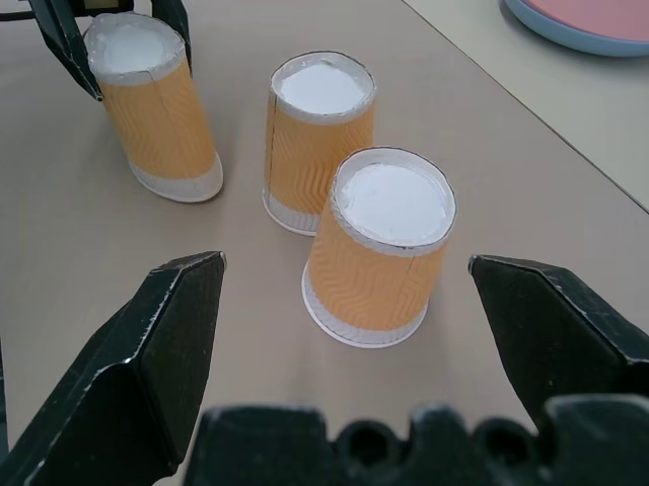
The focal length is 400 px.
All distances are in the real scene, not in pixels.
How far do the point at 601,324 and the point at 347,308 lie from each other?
5.18 inches

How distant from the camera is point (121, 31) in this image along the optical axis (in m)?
0.209

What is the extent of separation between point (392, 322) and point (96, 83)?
191 millimetres

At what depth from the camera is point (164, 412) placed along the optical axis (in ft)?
0.208

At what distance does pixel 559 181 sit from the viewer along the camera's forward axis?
0.293 m

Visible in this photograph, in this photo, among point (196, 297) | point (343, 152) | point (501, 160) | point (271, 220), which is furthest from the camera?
point (501, 160)

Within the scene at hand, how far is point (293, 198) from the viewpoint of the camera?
0.225m

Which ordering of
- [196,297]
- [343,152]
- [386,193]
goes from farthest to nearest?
1. [343,152]
2. [386,193]
3. [196,297]

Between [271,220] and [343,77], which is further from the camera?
[271,220]

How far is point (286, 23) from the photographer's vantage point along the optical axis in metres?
0.397

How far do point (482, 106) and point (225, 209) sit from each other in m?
0.234

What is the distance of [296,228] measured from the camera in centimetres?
24.5

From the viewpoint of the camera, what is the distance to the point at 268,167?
0.228m

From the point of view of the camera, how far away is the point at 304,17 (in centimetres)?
40.7

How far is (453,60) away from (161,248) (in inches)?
12.48

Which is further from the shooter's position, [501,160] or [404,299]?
[501,160]

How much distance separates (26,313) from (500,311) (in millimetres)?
235

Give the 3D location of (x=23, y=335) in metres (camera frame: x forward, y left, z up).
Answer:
(0.206, 0.155, -0.049)

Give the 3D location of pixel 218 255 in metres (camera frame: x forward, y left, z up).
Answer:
(0.100, 0.025, -0.003)

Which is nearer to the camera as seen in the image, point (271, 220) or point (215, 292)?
point (215, 292)

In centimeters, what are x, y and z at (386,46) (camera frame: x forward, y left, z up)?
(38.6, -6.5, 19.1)

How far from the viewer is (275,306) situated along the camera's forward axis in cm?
22.6

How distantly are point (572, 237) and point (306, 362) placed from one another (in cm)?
19.5
